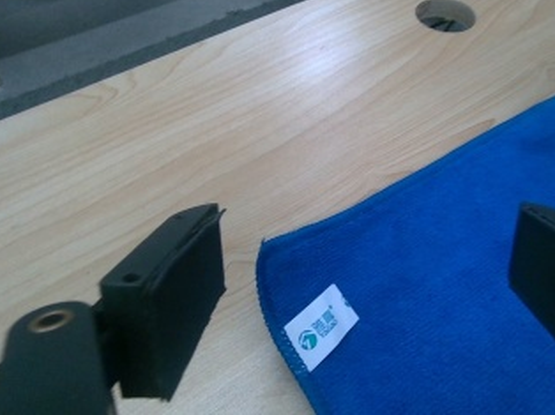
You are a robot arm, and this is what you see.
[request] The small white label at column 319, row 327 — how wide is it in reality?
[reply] roughly 0.8 inches
